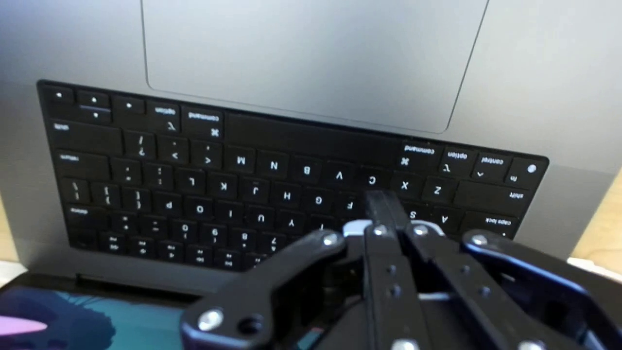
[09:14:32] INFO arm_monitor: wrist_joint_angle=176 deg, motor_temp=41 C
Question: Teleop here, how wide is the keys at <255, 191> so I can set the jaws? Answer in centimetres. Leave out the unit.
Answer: 1.7

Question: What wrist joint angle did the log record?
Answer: 176 degrees

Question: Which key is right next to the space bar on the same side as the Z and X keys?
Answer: A command key

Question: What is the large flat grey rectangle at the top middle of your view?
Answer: A laptop's trackpad

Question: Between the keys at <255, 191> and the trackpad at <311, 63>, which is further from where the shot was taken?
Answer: keys

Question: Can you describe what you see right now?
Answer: I see an open grey laptop with black keys, upside down from my viewpoint, with my black gripper reaching over it from the bottom and part of its colourful screen at the lower left.

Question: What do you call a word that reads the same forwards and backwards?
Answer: It is called a palindrome.

